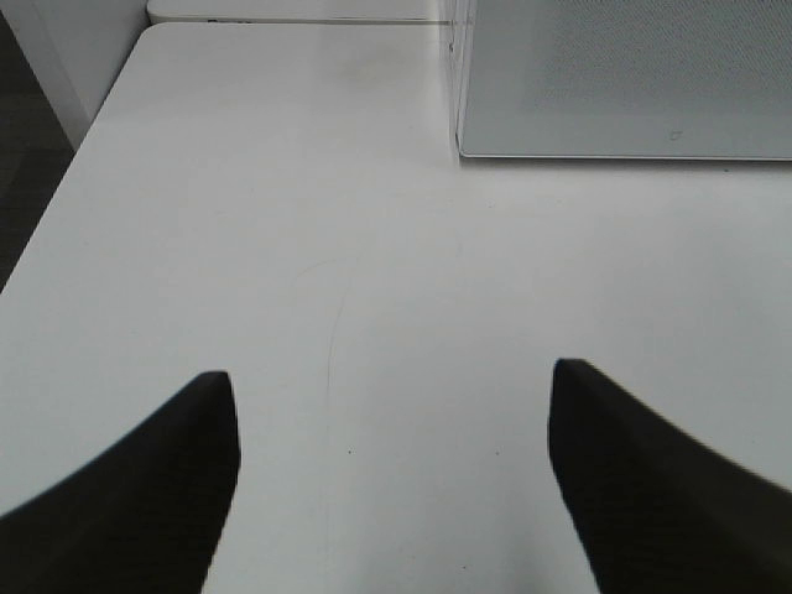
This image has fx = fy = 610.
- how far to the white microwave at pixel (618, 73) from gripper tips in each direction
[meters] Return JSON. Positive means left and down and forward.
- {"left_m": -0.171, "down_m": -0.047, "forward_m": 0.372}
